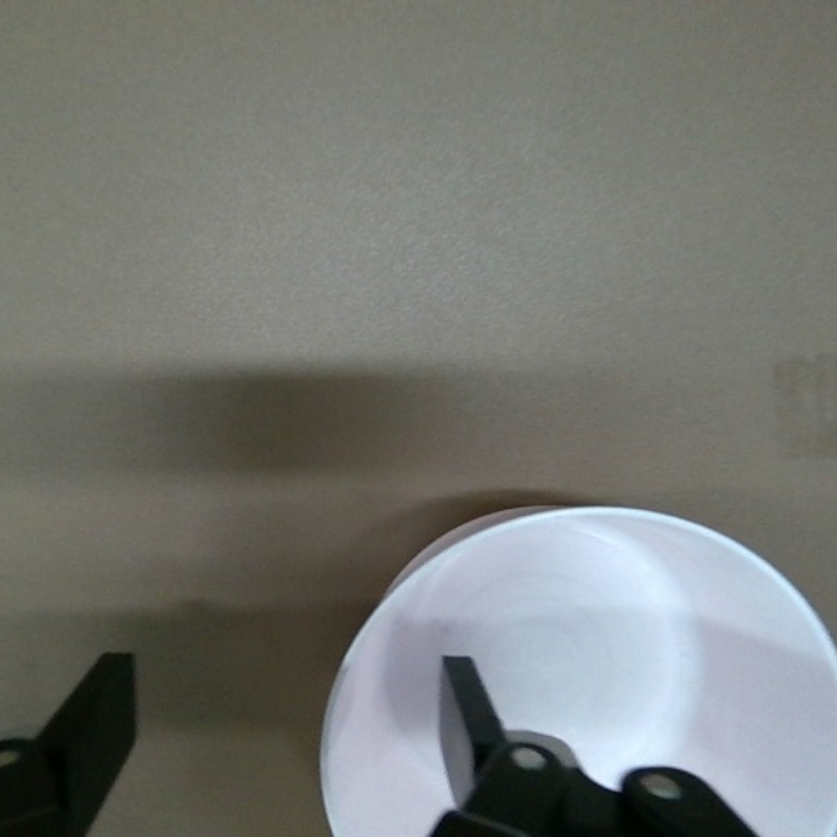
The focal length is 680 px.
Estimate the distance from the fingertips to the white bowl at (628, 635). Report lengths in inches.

3.9 inches.

